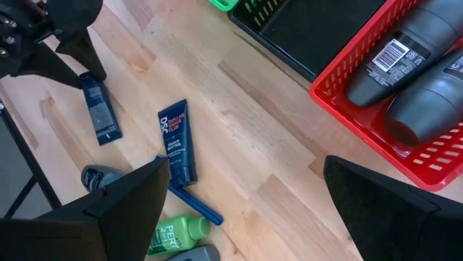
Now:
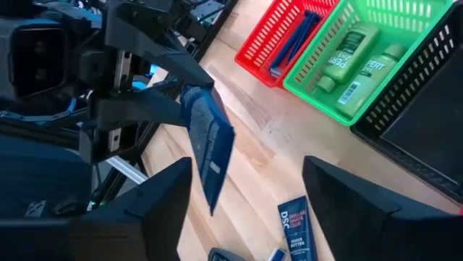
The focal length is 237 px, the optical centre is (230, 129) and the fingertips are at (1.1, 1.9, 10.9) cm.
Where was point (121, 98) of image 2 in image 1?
out of view
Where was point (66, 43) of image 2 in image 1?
out of view
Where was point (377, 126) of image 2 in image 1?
[256, 20]
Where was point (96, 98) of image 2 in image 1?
out of view
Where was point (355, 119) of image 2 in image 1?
[233, 3]
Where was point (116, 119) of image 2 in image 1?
out of view
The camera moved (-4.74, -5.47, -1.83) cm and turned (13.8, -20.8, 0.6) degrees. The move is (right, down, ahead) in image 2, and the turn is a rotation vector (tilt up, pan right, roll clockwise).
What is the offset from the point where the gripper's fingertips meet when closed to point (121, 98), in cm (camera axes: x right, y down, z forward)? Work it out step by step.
Match in image 1: out of view, so can't triangulate
Depth by eye: about 18.3 cm
Right of the camera = (x - centre x) * depth / focal length = (121 - 230) * 18.3 / 237 = -8.4 cm
Down from the camera = (y - centre y) * depth / focal length = (98 - 129) * 18.3 / 237 = -2.4 cm
Offset = (right, down, depth) - fingertips = (-8.4, -2.4, 18.3) - (1.1, 1.9, 10.9) = (-9.5, -4.3, 7.4) cm
If I closed now, would that point be between the fingertips? no
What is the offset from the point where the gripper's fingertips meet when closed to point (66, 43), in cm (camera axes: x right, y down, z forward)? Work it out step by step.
Match in image 1: out of view, so can't triangulate
Depth by eye: about 16.3 cm
Right of the camera = (x - centre x) * depth / focal length = (66 - 230) * 16.3 / 237 = -11.3 cm
Down from the camera = (y - centre y) * depth / focal length = (43 - 129) * 16.3 / 237 = -5.9 cm
Offset = (right, down, depth) - fingertips = (-11.3, -5.9, 16.3) - (1.1, 1.9, 10.9) = (-12.4, -7.8, 5.4) cm
If I closed now, would that point be between the fingertips? no
